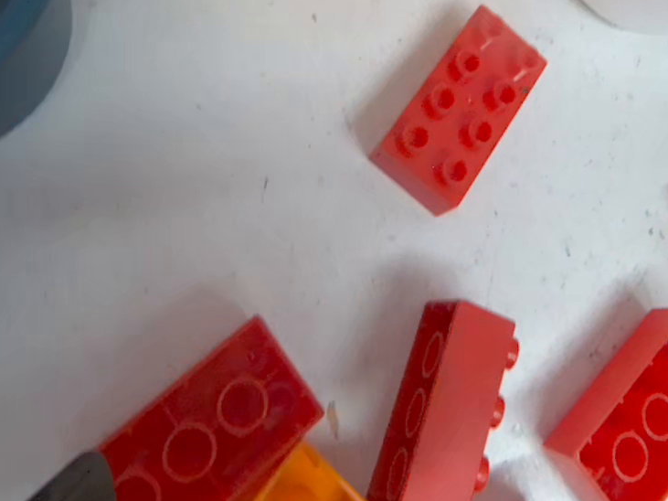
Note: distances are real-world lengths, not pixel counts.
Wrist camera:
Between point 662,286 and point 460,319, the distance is 10.2 centimetres.
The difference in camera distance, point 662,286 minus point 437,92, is 3.4 centimetres.
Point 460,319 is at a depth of 17.9 centimetres.
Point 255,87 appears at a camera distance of 20.6 centimetres.
